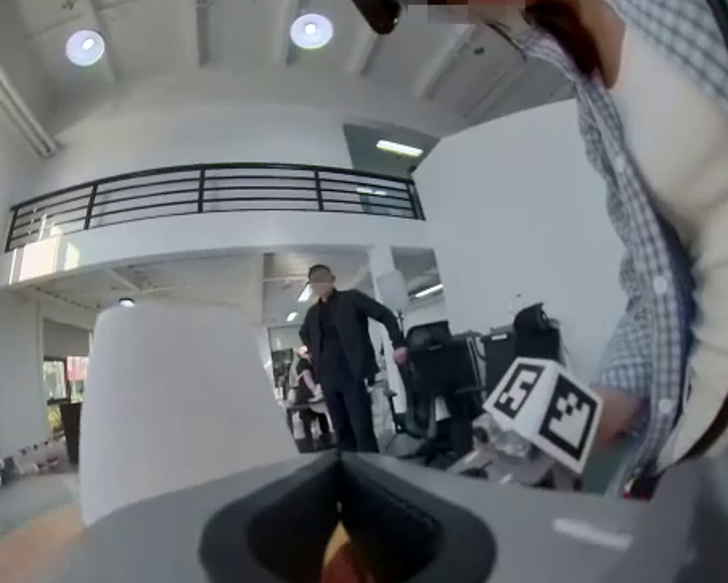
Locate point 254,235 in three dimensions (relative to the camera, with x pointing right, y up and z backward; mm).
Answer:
(-1139, 632, -2427)

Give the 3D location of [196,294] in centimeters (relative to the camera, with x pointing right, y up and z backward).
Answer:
(-298.0, 4.0, -375.3)

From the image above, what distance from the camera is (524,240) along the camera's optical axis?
2197 millimetres

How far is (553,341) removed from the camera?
1060 millimetres

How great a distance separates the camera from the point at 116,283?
7.758 feet

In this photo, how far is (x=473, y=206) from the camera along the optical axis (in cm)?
271.1

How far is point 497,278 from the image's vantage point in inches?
97.84

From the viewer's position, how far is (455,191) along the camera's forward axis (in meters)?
2.914

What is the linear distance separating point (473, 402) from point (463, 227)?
6.708 ft

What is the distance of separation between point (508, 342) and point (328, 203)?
8.348 feet

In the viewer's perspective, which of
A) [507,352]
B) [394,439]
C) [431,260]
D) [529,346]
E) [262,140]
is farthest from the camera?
[431,260]

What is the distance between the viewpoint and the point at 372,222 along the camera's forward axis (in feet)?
10.077

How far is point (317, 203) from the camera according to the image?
3002mm

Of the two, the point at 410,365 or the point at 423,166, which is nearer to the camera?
the point at 410,365

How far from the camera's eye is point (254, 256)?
3.003 m

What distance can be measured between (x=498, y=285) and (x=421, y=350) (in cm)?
151.6

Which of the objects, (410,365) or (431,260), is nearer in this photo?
(410,365)

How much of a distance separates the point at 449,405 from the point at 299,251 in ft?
7.274

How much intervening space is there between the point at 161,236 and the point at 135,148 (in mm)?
1672

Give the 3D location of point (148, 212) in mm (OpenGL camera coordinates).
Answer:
(-2424, 1041, -2165)

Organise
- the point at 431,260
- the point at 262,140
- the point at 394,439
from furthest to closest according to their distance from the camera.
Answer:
the point at 431,260
the point at 262,140
the point at 394,439

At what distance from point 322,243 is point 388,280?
0.899m

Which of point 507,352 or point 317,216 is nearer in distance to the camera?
point 507,352
